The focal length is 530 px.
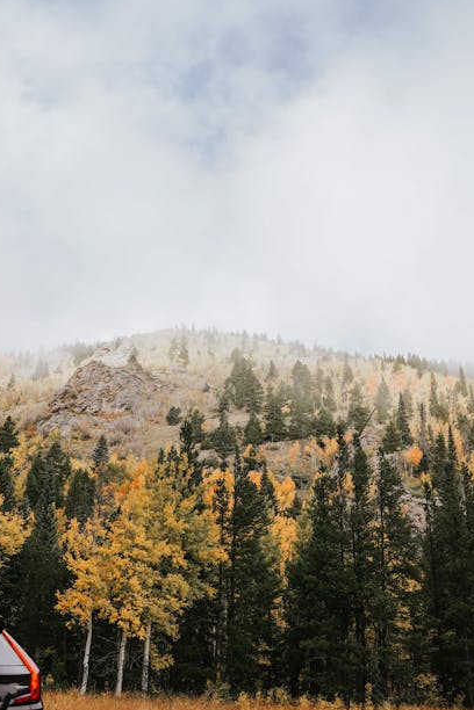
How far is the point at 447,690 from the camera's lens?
90.5ft

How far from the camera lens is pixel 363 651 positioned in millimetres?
22923

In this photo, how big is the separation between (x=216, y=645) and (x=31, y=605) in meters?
14.6

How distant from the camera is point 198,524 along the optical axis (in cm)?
2518

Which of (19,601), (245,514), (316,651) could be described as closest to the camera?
(316,651)

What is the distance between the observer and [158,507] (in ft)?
80.4

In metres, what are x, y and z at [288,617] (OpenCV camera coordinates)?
(2.61, 13.50, 26.26)

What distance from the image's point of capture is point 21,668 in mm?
4005

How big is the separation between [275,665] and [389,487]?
1183cm

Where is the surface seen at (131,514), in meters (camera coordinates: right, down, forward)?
(-4.83, 7.46, 23.66)

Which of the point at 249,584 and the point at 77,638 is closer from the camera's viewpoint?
the point at 249,584

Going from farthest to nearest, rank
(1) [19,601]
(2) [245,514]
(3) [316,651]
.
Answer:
(1) [19,601] > (2) [245,514] > (3) [316,651]

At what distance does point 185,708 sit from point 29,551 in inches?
1049

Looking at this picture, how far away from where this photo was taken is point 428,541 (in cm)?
3405

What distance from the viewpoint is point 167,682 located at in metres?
27.7

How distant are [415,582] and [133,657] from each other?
1616 cm

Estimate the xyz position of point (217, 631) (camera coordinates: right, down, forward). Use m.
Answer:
(-1.00, 14.49, 26.64)

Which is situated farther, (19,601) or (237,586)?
(19,601)

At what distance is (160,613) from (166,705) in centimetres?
456

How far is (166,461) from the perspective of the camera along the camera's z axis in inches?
1086

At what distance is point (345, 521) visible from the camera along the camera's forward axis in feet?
87.8

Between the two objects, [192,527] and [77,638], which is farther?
[77,638]

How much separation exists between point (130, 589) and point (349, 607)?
1022 centimetres
